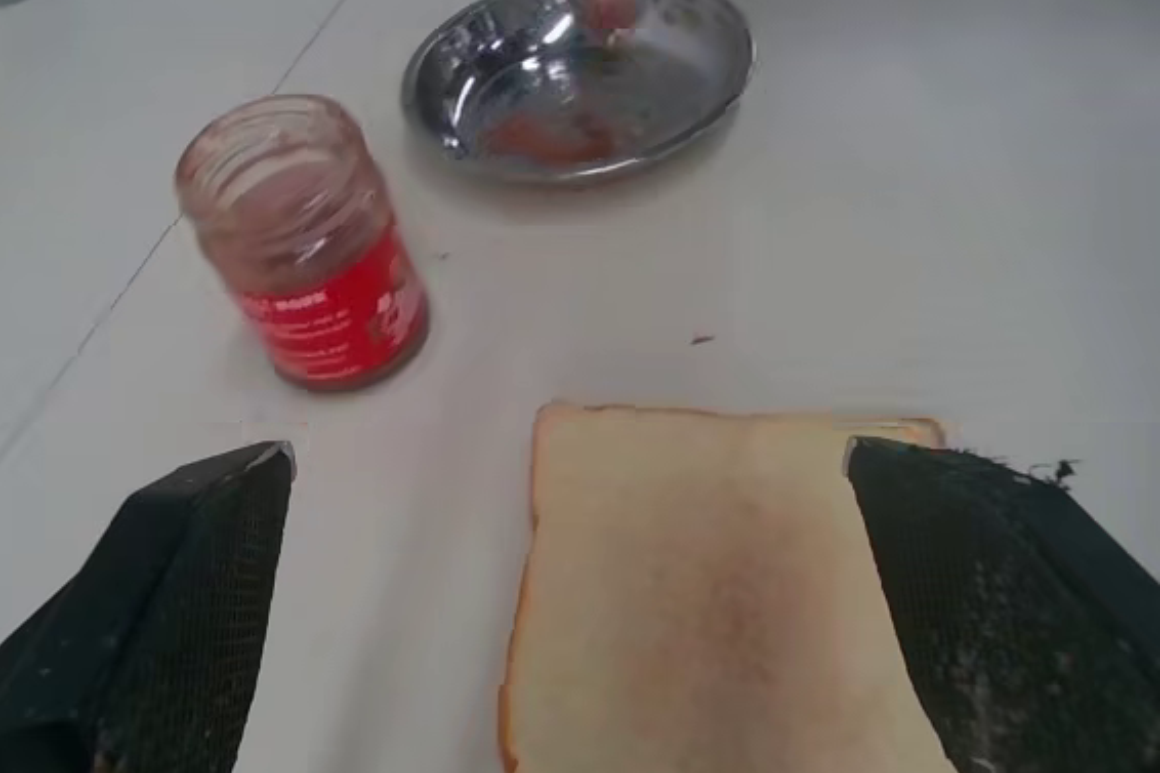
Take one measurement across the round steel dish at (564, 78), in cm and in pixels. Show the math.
Real span: about 13.5 cm
Edges: (404, 85), (748, 72)
Span in pixels = sqrt((748 - 404)^2 + (85 - 72)^2) = 344 px
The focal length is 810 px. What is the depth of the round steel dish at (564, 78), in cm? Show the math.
Depth = focal length * real span / span in pixels = 810 * 13.5 / 344 = 31.8 cm
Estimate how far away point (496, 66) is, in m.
0.349
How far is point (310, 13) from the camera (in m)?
0.432
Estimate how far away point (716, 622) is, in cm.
18.5
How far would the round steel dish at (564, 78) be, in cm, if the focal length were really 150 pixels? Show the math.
Depth = focal length * real span / span in pixels = 150 * 13.5 / 344 = 5.9 cm
